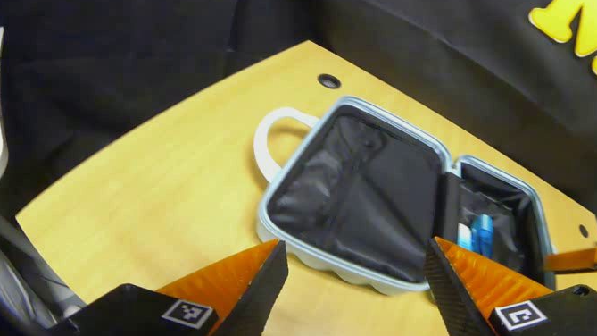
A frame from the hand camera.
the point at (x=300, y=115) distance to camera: 16 inches
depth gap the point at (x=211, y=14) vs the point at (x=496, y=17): 8 inches
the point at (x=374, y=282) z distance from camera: 10 inches
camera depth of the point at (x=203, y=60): 28 inches
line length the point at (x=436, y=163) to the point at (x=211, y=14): 26 inches
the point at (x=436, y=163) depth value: 16 inches
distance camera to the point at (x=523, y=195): 17 inches
